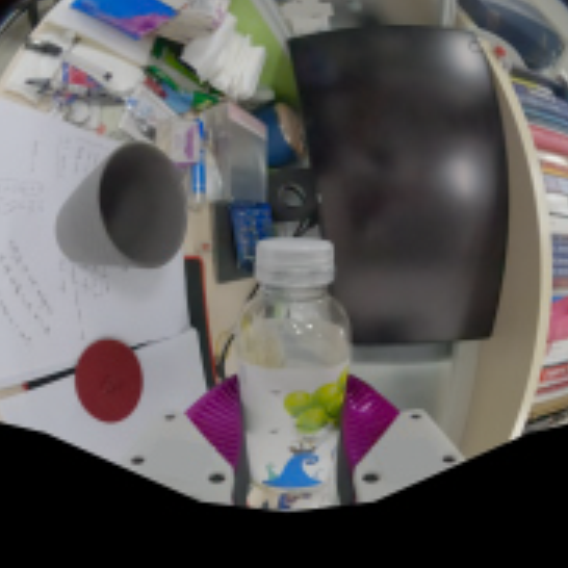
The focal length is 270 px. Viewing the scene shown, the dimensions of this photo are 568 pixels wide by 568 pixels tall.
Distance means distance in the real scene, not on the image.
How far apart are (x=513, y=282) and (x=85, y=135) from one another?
1.929ft

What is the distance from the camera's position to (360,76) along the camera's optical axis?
0.999ft

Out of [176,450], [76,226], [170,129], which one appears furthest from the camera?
[170,129]

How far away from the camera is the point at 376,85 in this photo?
0.998 ft

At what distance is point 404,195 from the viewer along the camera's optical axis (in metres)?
0.364

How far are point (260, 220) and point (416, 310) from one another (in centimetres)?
31.5

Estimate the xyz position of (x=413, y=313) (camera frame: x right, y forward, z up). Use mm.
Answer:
(223, 433, -54)

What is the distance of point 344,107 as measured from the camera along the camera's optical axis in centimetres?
33.6

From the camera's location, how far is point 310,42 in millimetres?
297

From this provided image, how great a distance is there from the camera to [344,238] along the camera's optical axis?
16.70 inches

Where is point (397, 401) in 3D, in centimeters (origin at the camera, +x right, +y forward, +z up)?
(26.1, 55.2, -27.6)

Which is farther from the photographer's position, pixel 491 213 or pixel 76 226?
pixel 491 213

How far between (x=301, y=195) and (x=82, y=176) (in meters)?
0.408

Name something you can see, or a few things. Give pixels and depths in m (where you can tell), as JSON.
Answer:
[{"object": "clear plastic bottle", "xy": [298, 369]}, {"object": "grey cup", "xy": [126, 210], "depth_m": 0.204}, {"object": "dark monitor", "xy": [407, 182], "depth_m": 0.355}, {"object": "round red lid", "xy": [107, 382], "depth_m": 0.206}, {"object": "pale worktop", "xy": [223, 310], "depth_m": 0.431}]

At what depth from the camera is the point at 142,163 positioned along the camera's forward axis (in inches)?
6.58

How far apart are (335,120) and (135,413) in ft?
1.528

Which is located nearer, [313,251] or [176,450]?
[176,450]

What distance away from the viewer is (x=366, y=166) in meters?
0.365
